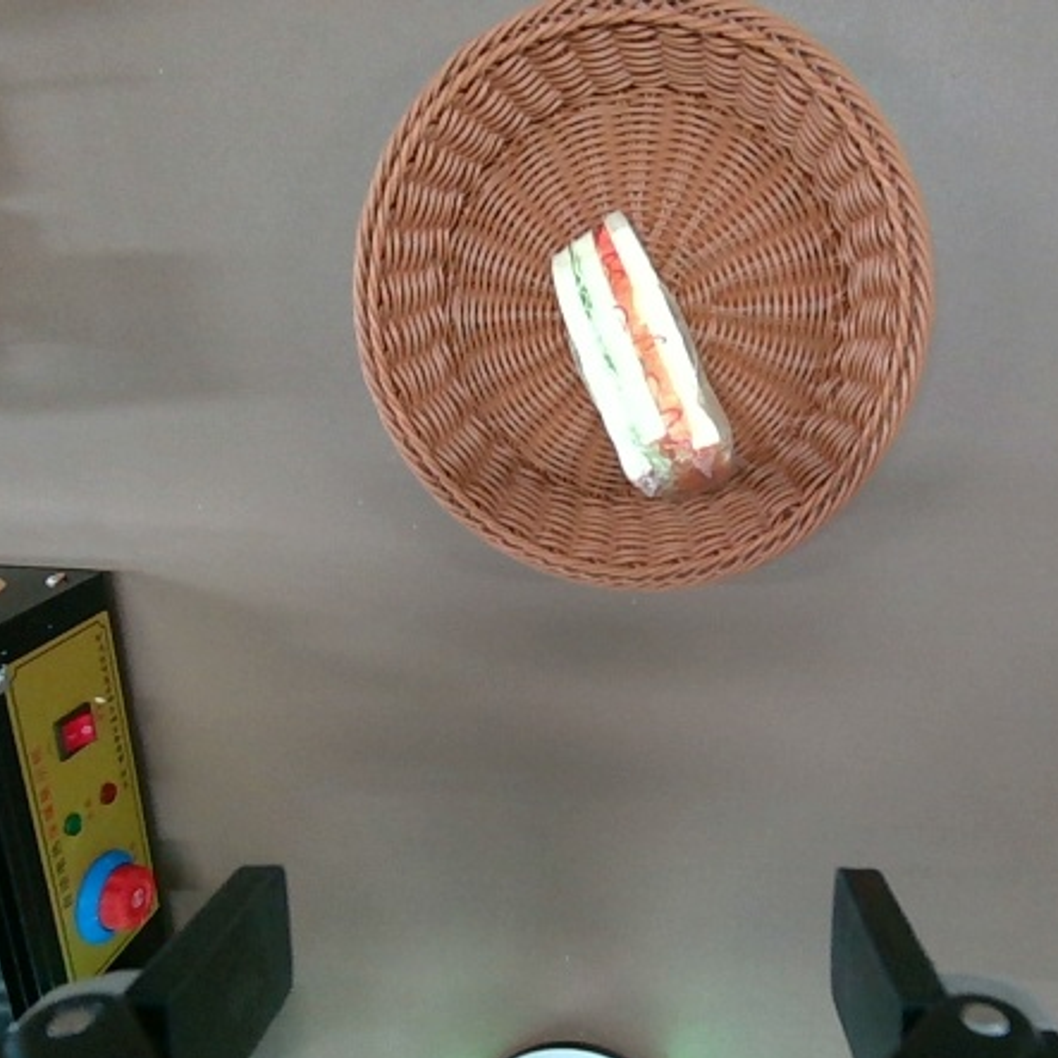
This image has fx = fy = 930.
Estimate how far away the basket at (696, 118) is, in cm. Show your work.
Real size ≈ 28.9 cm
Edge pixels: (354, 294), (930, 294)
Apparent size = 930 - 354 = 576 px
Depth = focal length × real size / apparent size = 930 × 28.9 / 576 = 46.7 cm
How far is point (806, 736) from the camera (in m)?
0.59
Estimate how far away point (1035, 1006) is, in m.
0.65
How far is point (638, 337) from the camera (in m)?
0.44
